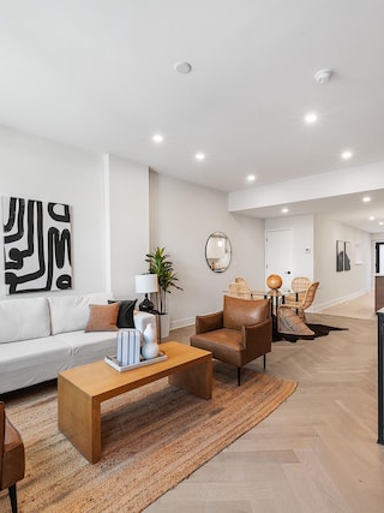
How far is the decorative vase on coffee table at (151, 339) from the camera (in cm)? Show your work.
Opposite edges: (150, 323), (150, 359)
Actual size ~ 30.5 cm
Apparent size = 359 - 323 = 36 px
Focal length ~ 290 px
Depth = focal length * actual size / apparent size = 290 * 30.5 / 36 = 245.7 cm
